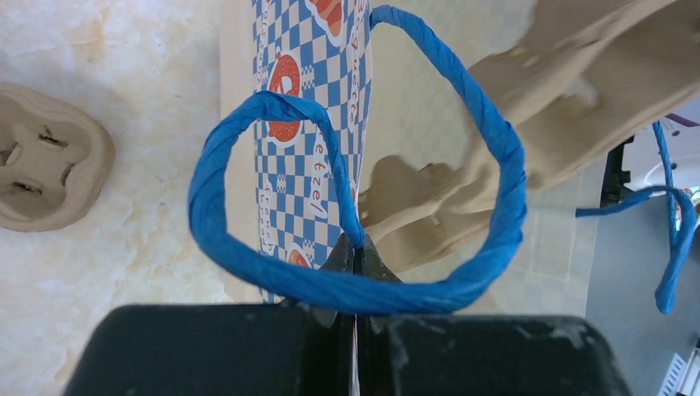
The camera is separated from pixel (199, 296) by 37.5 centimeters.
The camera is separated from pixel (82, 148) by 31.7 centimeters.
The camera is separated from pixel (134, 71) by 36.6 centimeters.
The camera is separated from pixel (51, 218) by 27.8 centimeters.
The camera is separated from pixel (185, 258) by 37.3 centimeters.
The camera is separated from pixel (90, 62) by 35.3 centimeters.
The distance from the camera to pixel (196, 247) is 37.8 centimeters.
